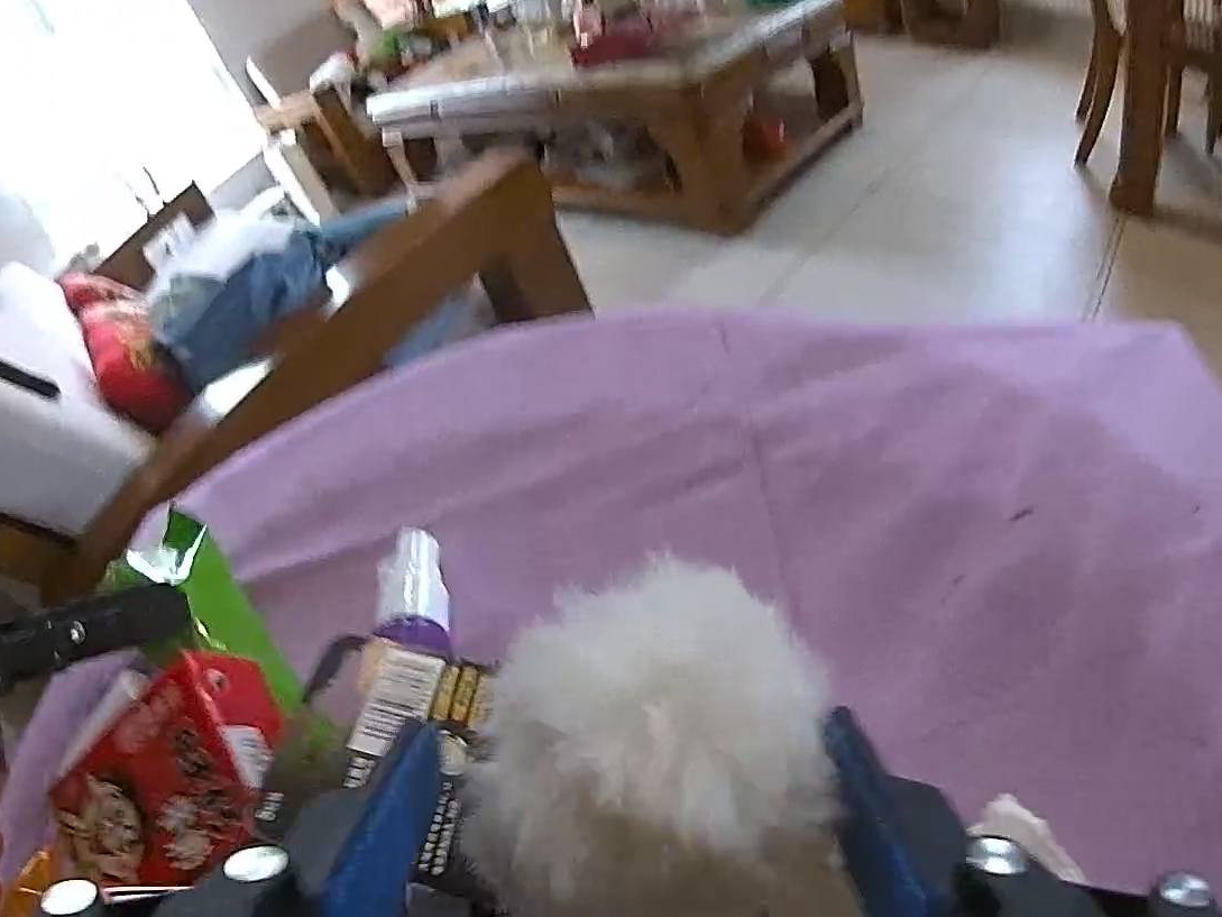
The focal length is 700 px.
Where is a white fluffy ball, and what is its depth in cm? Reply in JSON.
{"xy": [658, 777], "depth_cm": 9.5}
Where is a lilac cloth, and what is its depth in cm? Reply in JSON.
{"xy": [1045, 559], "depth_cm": 14.5}
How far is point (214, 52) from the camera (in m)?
2.04
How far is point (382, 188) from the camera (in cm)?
222.8
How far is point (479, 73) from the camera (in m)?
1.58
